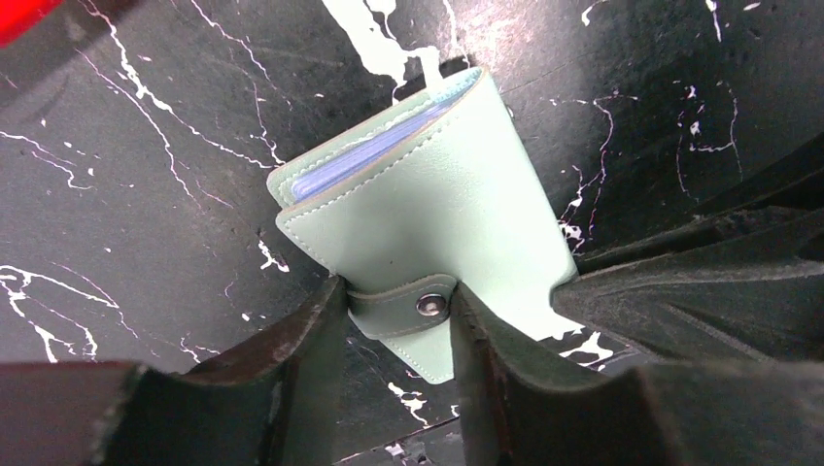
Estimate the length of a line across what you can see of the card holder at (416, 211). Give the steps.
True size: about 6.8 cm
Edges: (346, 281), (543, 189)
Size in pixels = sqrt((543 - 346)^2 + (281 - 189)^2) = 217 px
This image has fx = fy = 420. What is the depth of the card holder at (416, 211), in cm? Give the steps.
Distance from the camera = focal length * true size / size in pixels = 420 * 6.8 / 217 = 13.2 cm
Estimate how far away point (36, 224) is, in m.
0.135
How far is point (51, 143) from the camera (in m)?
0.121
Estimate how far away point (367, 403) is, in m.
0.205
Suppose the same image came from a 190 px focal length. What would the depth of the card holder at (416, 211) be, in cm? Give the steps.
Distance from the camera = focal length * true size / size in pixels = 190 * 6.8 / 217 = 6.0 cm
